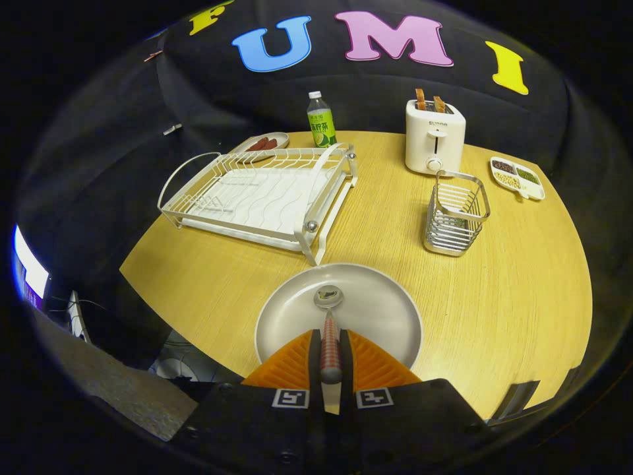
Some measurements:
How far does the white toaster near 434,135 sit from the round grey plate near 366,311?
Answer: approximately 35.7 centimetres
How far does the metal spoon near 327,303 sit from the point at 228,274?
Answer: approximately 18.7 centimetres
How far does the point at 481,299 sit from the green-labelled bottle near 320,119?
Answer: approximately 52.4 centimetres
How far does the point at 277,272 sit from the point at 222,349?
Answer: approximately 16.0 centimetres
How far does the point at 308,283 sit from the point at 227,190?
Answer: approximately 37.6 centimetres
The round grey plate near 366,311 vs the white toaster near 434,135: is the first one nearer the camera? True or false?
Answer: true
